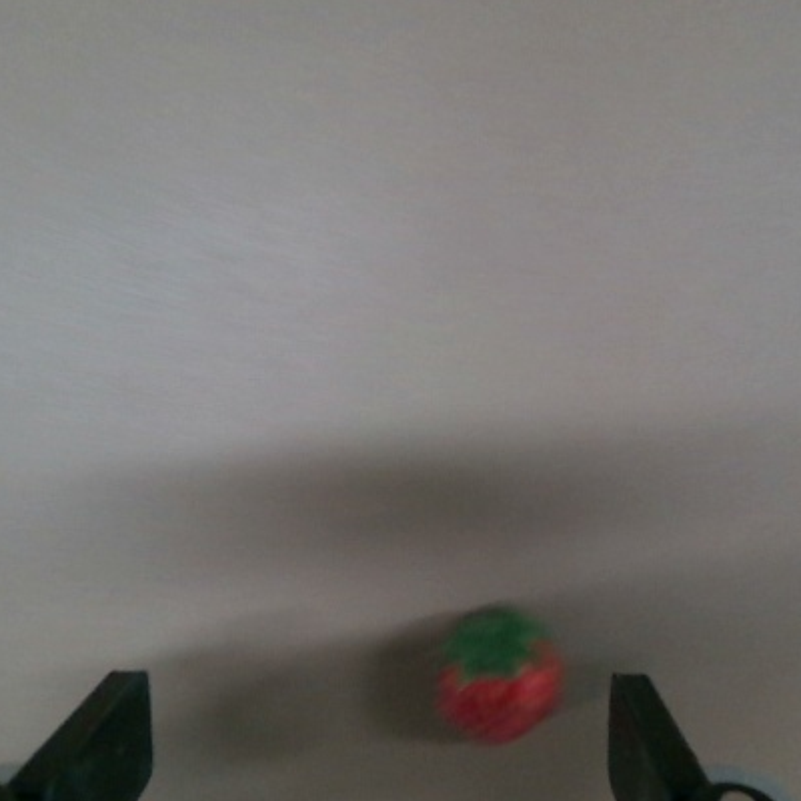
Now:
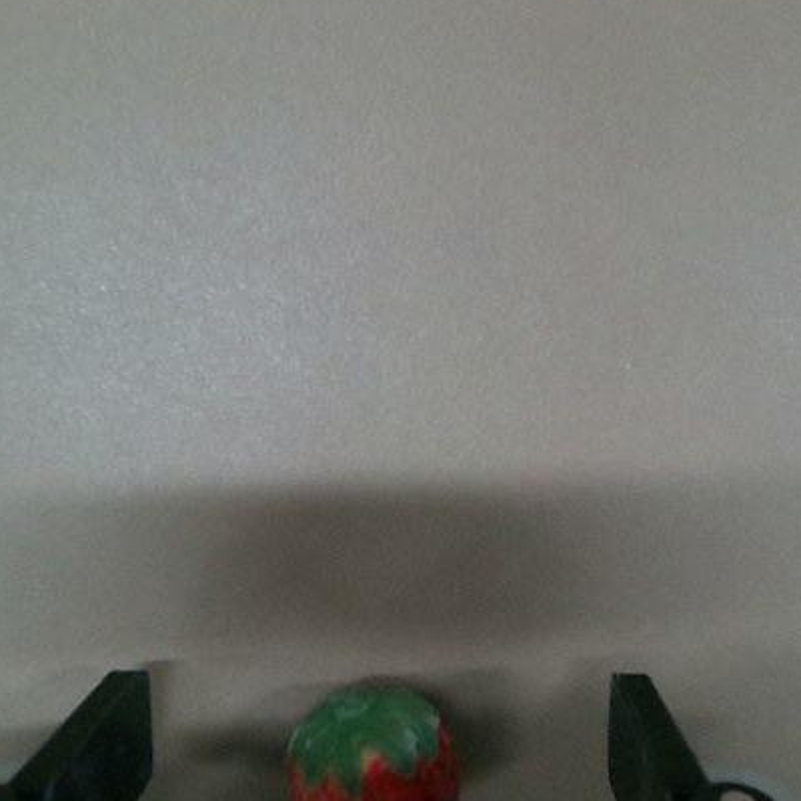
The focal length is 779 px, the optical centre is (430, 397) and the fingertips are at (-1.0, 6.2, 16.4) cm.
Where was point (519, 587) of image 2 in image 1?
[543, 537]
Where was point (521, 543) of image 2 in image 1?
[536, 494]
